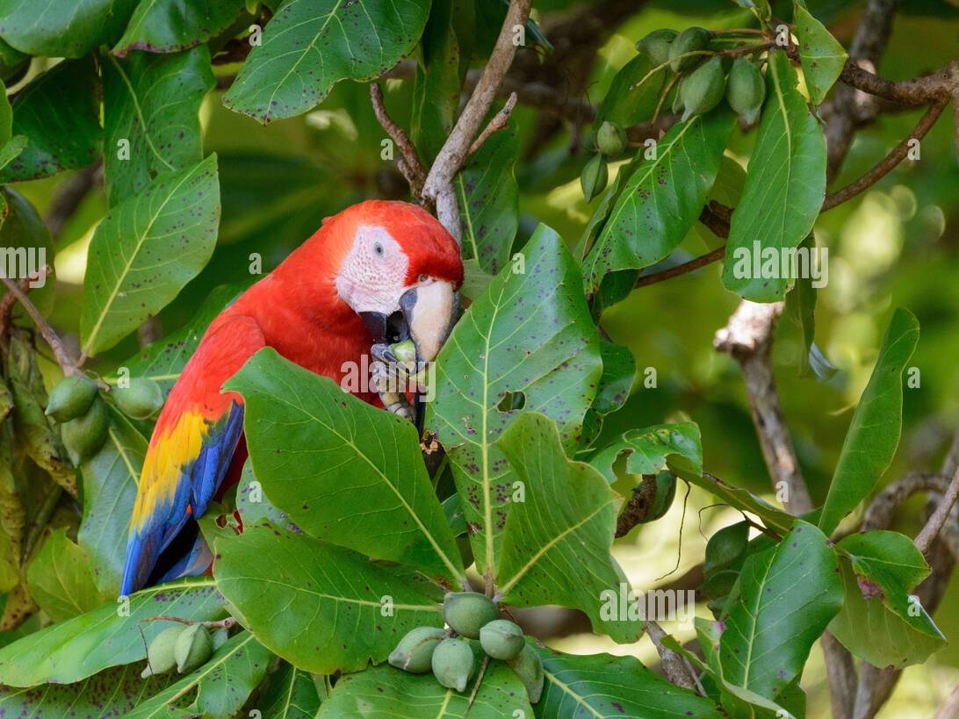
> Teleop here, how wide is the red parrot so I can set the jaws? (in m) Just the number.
0.18
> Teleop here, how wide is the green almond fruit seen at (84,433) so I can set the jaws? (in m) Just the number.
0.03
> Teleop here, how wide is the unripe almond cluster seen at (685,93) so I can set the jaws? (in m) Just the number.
0.10
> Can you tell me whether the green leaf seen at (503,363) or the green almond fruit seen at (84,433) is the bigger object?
green leaf
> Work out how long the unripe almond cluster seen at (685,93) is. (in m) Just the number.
0.15
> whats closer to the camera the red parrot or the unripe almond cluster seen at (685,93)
unripe almond cluster
